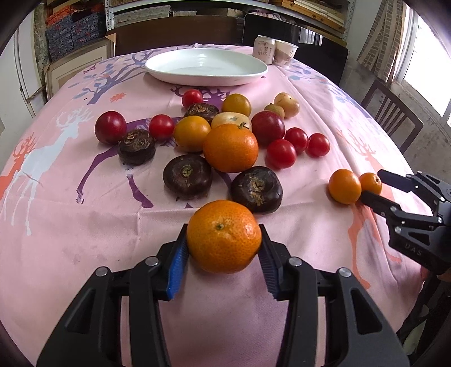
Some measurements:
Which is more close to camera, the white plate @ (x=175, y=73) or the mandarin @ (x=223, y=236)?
mandarin
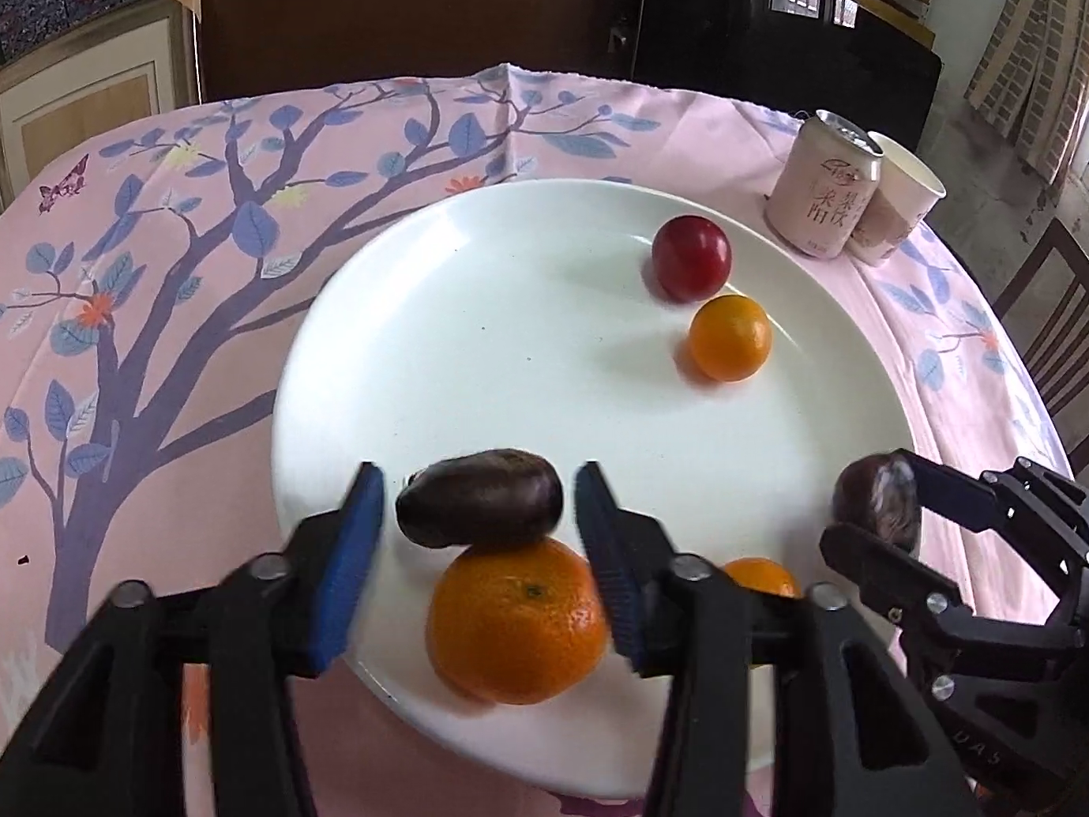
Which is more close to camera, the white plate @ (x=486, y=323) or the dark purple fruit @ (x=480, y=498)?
dark purple fruit
